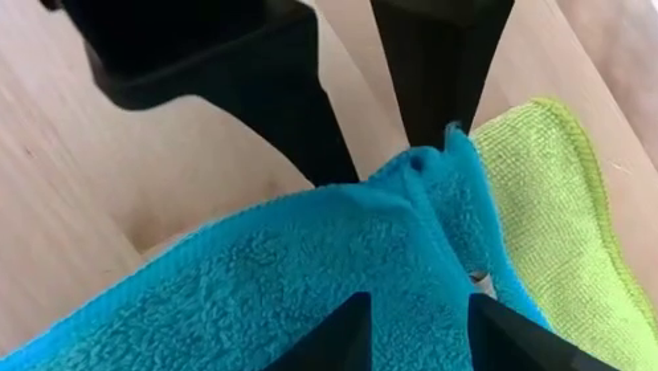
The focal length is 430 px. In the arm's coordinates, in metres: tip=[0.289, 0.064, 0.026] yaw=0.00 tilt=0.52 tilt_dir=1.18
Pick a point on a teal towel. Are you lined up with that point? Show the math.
Teal towel: pixel (416, 284)
Spot straight below the gripper: (412, 309)
Error right in the image ≈ 0.001 m
Error up in the image ≈ 0.007 m
Image right, in the arm's axes = (cos(yaw), sin(yaw)) = (cos(0.00), sin(0.00)) = (1.000, 0.000)
Image up, in the arm's axes = (-sin(yaw), cos(yaw)) = (0.000, 1.000)
Move = error right * image right + error up * image up = 0.001 * (1.000, 0.000) + 0.007 * (0.000, 1.000) = (0.001, 0.007) m
Goal = tip + move = (0.289, 0.064) + (0.001, 0.007) = (0.290, 0.071) m
Length of the move = sqrt(0.001^2 + 0.007^2) = 0.007 m
Lined up (within 0.02 m)? 0.007 < 0.02, so yes
